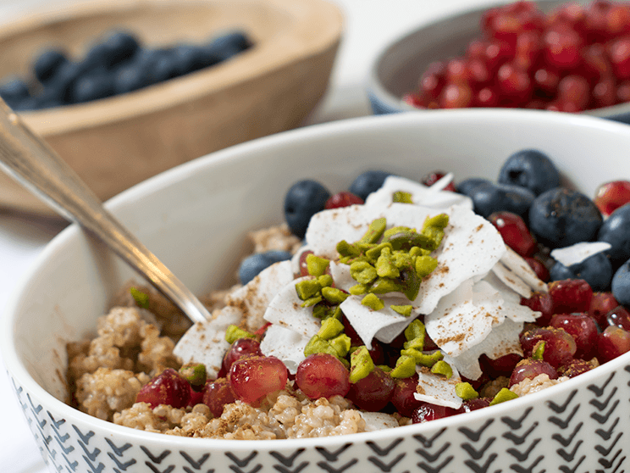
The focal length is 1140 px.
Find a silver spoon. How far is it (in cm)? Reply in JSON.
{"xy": [35, 161], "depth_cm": 25.7}
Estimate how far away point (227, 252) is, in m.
0.27
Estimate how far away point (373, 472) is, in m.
0.18
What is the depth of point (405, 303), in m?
0.23
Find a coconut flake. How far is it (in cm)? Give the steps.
Pixel: (208, 340)
Endpoints: (187, 362), (237, 308)
Span in pixels = sqrt((237 - 187)**2 + (362 - 308)**2) = 74 px
Actual span ~ 1.5 cm
Distance = focal length * actual span / span in pixels = 1140 * 1.5 / 74 = 23.1 cm
